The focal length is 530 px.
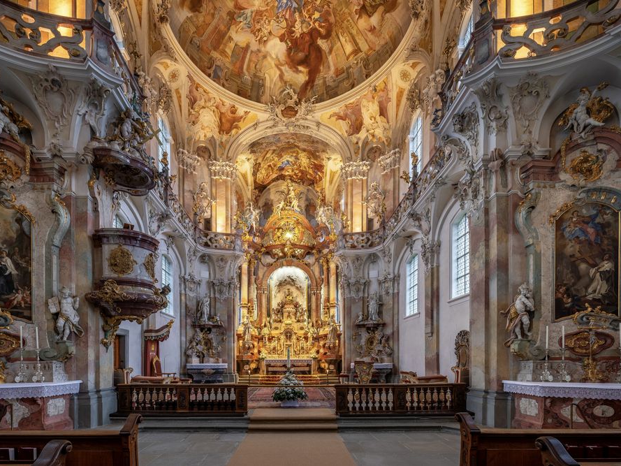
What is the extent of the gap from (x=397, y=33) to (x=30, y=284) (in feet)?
56.1

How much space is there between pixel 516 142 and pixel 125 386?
437 inches

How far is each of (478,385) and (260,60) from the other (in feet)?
60.8

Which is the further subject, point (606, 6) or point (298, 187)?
point (298, 187)

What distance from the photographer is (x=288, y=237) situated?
3488cm

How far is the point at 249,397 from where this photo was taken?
19991 millimetres

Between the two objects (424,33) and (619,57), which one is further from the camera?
(424,33)

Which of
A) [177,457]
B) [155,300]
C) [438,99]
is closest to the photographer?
[177,457]

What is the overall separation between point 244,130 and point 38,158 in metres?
15.8

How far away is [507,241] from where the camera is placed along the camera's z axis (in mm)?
12065

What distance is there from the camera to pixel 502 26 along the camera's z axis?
12346mm

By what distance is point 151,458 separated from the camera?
8.86 metres

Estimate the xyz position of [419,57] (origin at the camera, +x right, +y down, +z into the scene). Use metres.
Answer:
(4.06, -6.54, 19.75)

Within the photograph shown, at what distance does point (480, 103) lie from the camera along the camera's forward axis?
1245 centimetres

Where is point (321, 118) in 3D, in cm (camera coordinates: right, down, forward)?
(56, -582, 2680)

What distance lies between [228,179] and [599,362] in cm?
2012

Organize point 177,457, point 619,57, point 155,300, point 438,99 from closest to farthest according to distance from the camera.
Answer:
point 177,457
point 619,57
point 155,300
point 438,99

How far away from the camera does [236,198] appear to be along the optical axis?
106 ft

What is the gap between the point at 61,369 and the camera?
1145cm

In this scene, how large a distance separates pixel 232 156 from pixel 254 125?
1.97 meters

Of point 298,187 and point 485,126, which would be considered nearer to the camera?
point 485,126

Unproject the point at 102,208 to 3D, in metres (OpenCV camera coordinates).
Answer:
(-5.19, -0.61, 13.04)

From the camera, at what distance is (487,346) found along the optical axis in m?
12.0
